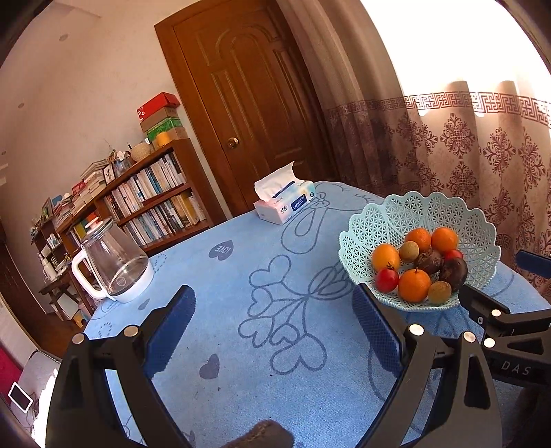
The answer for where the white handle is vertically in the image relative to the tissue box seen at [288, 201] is down.
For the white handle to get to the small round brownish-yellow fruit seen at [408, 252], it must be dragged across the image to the right.
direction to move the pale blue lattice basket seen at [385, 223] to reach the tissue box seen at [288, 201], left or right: left
